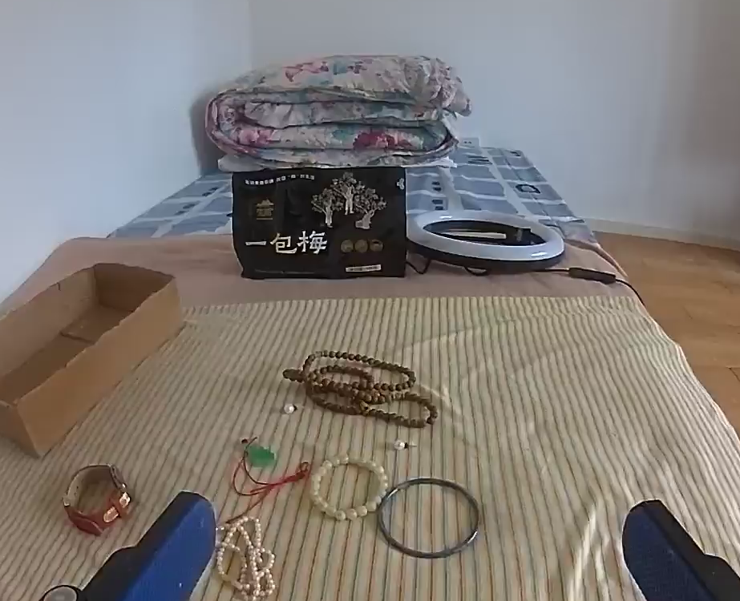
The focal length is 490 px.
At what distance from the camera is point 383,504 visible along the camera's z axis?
0.324 metres

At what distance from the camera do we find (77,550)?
27.9 cm

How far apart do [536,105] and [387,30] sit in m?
0.609

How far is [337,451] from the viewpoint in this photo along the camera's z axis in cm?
37.6

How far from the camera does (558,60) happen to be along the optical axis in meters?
1.568

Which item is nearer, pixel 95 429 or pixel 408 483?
pixel 408 483

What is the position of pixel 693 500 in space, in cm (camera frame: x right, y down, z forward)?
(24.8, 14.9, 29.7)

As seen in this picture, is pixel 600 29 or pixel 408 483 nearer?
pixel 408 483

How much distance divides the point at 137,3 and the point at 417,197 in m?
0.842

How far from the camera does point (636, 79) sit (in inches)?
60.65

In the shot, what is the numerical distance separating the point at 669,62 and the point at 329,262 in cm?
168.6

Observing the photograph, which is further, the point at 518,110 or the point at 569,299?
the point at 518,110

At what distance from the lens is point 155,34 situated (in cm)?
104.6

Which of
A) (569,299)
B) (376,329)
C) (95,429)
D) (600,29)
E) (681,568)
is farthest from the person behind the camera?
(600,29)

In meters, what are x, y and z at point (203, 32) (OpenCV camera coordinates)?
(-0.519, -0.825, 1.290)

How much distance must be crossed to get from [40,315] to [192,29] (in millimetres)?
1086

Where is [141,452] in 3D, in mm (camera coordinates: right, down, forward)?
(-196, 123, 373)

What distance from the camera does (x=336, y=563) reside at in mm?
281

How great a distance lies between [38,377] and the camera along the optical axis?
458mm

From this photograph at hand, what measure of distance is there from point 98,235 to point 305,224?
0.580 metres

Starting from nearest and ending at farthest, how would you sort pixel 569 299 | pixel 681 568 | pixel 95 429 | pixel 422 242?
pixel 681 568 < pixel 95 429 < pixel 569 299 < pixel 422 242

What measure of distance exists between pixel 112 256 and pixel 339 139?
76.2 centimetres

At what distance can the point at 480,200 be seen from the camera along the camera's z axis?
107.9 centimetres
